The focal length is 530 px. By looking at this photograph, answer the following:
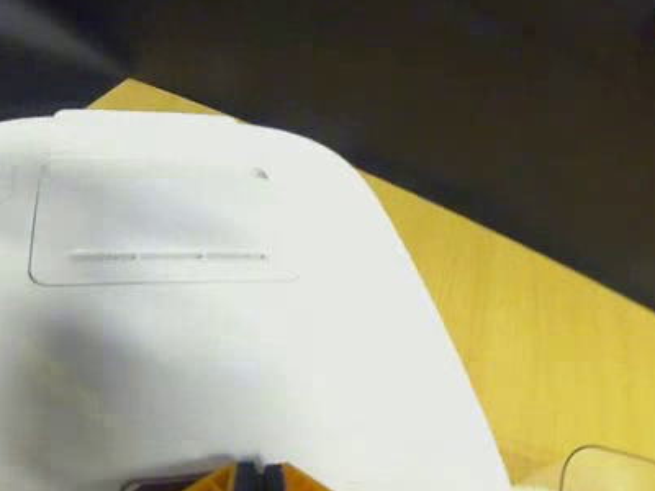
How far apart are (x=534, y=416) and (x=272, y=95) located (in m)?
0.44

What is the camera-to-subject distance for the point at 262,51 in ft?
1.49

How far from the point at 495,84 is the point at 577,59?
0.08 metres

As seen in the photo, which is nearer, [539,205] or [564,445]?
[564,445]

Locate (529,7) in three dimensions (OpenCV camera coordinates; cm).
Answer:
(15.6, -20.0, 33.5)

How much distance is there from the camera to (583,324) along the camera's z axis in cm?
56.7

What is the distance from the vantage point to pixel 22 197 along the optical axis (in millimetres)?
218

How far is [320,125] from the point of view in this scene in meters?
0.53

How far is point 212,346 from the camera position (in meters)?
0.20

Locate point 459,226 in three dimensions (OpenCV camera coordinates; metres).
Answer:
(0.158, -0.026, 0.613)

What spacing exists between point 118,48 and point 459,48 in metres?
0.35

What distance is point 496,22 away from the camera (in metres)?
0.36

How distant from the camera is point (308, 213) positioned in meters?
0.27

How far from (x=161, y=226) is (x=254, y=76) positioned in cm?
31.1

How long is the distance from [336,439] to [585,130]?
0.38 meters

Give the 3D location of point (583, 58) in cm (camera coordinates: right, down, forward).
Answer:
(20.6, -16.7, 35.6)

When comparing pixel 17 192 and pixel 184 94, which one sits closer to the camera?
pixel 17 192

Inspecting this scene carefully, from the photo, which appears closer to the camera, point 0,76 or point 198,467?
point 198,467

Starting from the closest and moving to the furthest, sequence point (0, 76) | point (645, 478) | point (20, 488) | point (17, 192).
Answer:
point (20, 488)
point (17, 192)
point (645, 478)
point (0, 76)

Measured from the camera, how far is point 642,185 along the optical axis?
1.456 ft

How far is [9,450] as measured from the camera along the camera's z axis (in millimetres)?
137

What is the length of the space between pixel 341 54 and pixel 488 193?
0.23 meters

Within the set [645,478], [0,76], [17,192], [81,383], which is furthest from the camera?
[0,76]
